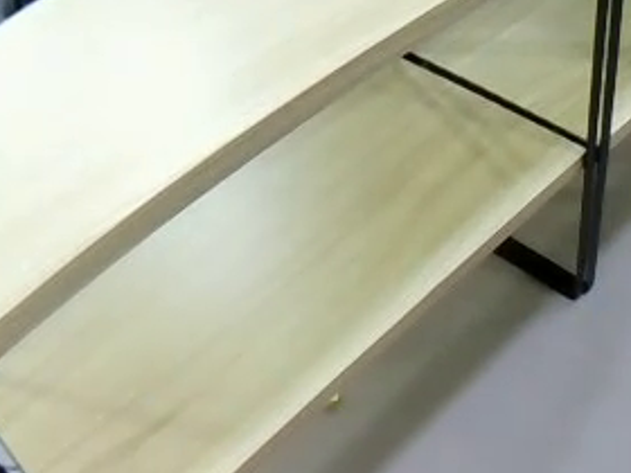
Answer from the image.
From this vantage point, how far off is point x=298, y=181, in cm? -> roughly 55.6 cm
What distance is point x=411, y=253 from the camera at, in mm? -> roughly 493 mm
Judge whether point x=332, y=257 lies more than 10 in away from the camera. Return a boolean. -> true
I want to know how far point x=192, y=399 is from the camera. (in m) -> roughly 0.452 m
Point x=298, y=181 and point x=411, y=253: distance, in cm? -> roughly 10.5 cm
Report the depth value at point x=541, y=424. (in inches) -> roughly 22.5 in
